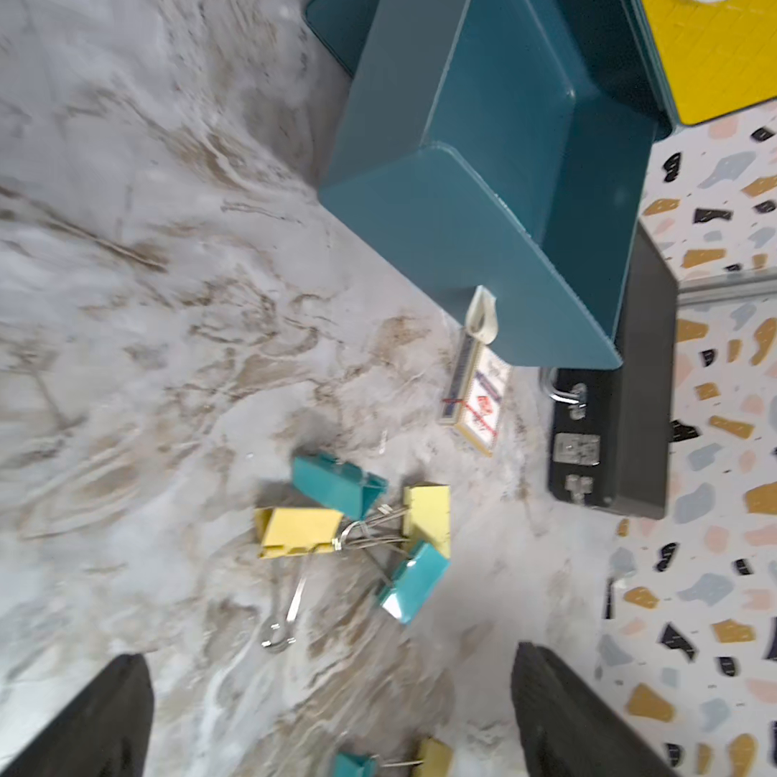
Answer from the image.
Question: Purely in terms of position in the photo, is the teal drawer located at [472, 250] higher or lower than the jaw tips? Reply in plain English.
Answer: In the photo, the teal drawer located at [472, 250] appears higher than the jaw tips.

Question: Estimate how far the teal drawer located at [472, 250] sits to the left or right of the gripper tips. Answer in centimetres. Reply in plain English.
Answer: Relative to the jaws, the side-to-side position of the teal drawer located at [472, 250] is 6 cm right.

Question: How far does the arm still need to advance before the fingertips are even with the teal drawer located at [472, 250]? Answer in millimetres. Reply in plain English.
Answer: Counting only the direction the gripper points, the teal drawer located at [472, 250] is ahead of the jaw tips by 152 mm.

